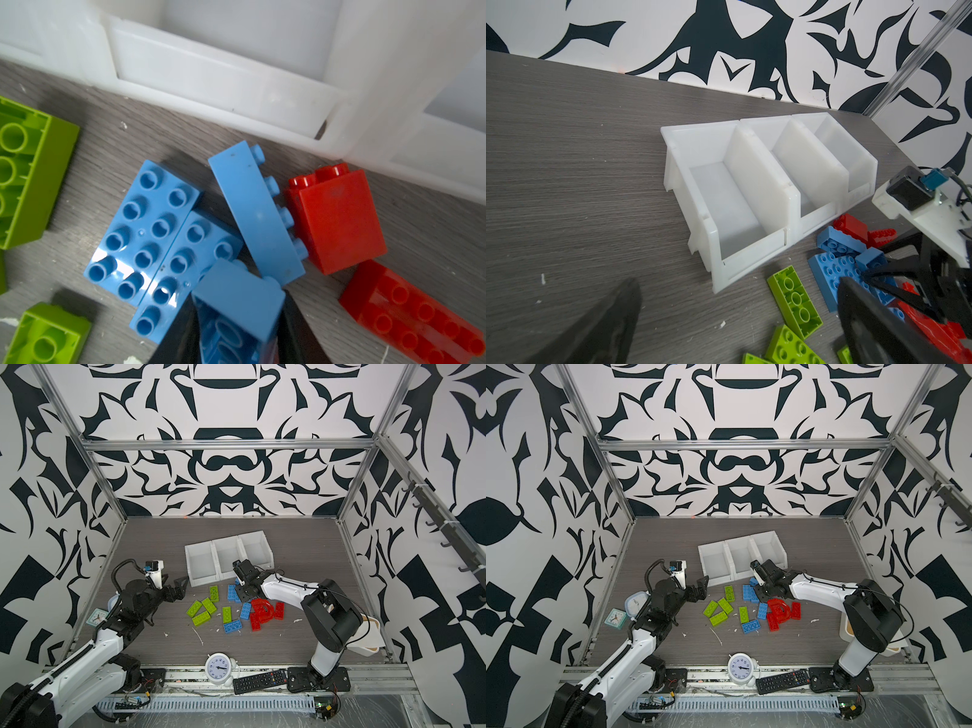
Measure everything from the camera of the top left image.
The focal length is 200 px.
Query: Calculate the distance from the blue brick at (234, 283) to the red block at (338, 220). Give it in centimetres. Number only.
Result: 5.3
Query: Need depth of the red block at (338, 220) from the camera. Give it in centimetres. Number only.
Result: 9.4
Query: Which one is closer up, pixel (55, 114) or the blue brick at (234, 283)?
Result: blue brick at (234, 283)
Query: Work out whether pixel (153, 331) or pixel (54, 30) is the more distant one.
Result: pixel (153, 331)
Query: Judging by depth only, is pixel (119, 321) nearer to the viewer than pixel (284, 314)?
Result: no
